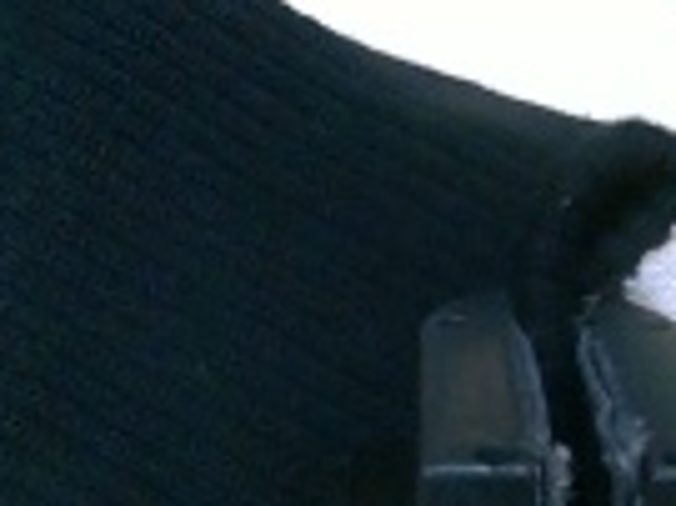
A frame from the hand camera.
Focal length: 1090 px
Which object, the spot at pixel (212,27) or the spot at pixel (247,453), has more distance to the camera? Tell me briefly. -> The more distant is the spot at pixel (212,27).
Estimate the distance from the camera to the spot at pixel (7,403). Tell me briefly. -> Looks like 11.0 centimetres.
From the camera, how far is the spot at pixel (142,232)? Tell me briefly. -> I'd estimate 12.0 centimetres.
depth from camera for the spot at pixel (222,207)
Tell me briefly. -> 11.9 centimetres.
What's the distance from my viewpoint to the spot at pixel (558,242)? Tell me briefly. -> Close to 10.0 centimetres.
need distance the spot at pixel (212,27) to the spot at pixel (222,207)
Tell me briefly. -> About 2.4 centimetres apart.
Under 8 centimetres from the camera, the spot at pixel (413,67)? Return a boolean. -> false
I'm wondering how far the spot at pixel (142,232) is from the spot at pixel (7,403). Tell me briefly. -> 2.3 centimetres or so.
